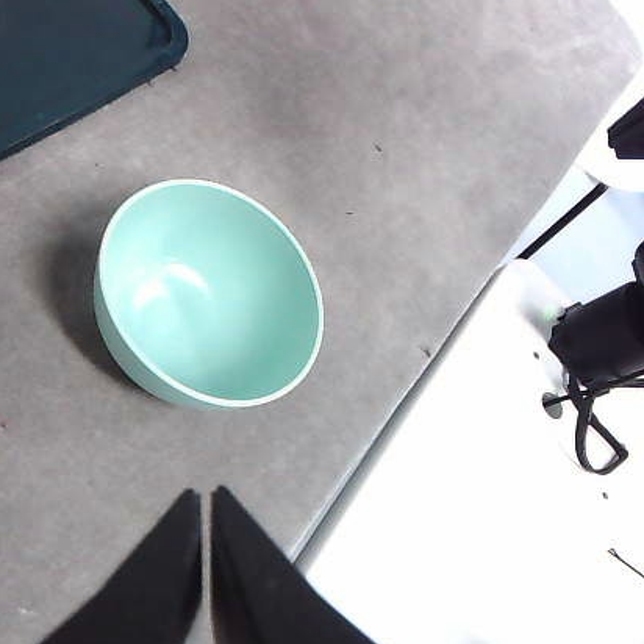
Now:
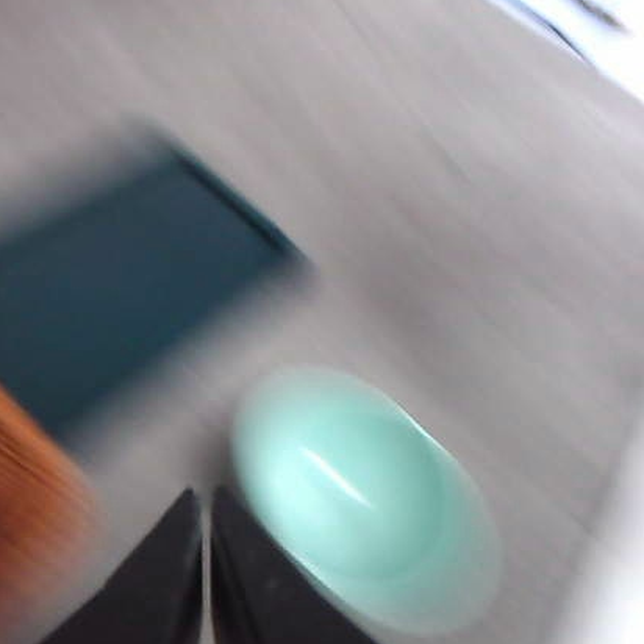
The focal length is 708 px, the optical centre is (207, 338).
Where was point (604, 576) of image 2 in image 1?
[436, 393]
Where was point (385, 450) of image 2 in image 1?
[251, 257]
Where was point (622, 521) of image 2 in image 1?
[459, 344]
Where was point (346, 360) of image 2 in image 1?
[216, 155]
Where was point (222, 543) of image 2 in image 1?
on the gripper
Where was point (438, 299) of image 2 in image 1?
[318, 100]
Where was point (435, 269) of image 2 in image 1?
[319, 66]
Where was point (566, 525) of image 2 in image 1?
[409, 345]
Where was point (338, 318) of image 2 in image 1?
[211, 106]
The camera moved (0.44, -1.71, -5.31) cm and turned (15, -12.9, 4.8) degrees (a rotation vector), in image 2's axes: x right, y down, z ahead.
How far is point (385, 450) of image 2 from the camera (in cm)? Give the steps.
Same point in image 1: (251, 257)
Lens distortion: small
With the camera's turn undone = (251, 257) rotated by (-15, 12.9, -4.8) degrees = (418, 434)
Disparity in x = 418 - 385 = 33 px
Pixels from centre = 418 - 207 = 211 px
Depth = (focal length * move right - pixels from centre * move ahead) / disparity = (708 * 0.44 - 211 * (-5.31)) / 33 = (311.52 - (-1120.41)) / 33 = 1431.93 / 33 = 43.4 cm
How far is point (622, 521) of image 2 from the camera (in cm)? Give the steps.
Same point in image 1: (459, 344)
Lens distortion: small
With the camera's turn undone = (459, 344) rotated by (-15, 12.9, -4.8) degrees = (680, 515)
Disparity in x = 680 - 622 = 58 px
Pixels from centre = 680 - 207 = 473 px
Depth = (focal length * move right - pixels from centre * move ahead) / disparity = (708 * 0.44 - 473 * (-5.31)) / 58 = (311.52 - (-2511.63)) / 58 = 2823.15 / 58 = 48.7 cm
